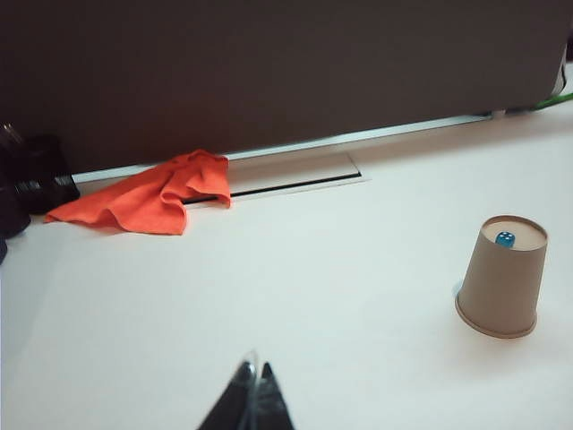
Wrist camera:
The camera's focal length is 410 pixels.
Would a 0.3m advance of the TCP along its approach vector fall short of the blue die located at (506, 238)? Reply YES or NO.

NO.

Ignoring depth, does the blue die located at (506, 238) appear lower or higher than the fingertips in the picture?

Higher.

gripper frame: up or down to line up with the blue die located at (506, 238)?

Down.

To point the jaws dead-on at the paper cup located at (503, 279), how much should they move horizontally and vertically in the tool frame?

0.186m to the right, 0.137m down.

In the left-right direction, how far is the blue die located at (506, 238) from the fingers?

0.182m to the right.

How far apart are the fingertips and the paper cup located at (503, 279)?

0.317m.

